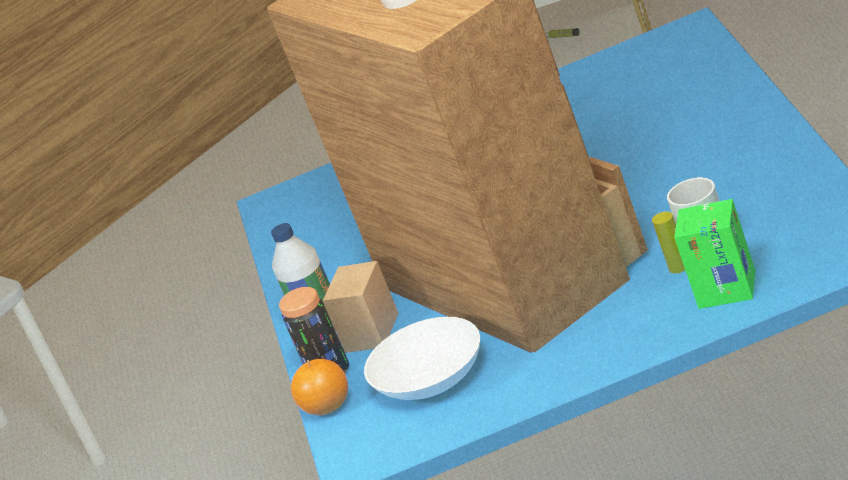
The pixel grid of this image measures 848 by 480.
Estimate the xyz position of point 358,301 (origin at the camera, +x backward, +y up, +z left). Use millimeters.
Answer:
(-3211, -86, 92)

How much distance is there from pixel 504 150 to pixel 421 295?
1.219 ft

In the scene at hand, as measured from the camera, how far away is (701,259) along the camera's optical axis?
3018 mm

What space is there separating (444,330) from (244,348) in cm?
195.2

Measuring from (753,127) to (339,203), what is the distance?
67.8 centimetres

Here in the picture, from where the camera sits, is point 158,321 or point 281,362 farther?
point 158,321

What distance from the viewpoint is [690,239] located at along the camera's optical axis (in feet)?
9.855

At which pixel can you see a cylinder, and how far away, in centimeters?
(668,241), 312.7 centimeters

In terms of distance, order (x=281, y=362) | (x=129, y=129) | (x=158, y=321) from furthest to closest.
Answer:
1. (x=129, y=129)
2. (x=158, y=321)
3. (x=281, y=362)

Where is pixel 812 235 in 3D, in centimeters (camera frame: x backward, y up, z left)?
(-312.1, 0.6, -52.9)

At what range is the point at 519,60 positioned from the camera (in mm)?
2975

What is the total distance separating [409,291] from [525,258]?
0.305m

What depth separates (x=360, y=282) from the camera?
127.20 inches

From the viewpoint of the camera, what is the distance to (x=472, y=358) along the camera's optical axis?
3.073 meters

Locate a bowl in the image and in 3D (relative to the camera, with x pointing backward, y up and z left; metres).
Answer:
(423, 358), at (-3.179, -0.164, 0.001)

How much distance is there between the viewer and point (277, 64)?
6104 mm

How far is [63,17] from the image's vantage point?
5.620 metres

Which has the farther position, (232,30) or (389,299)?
(232,30)

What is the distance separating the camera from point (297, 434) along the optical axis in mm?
4721
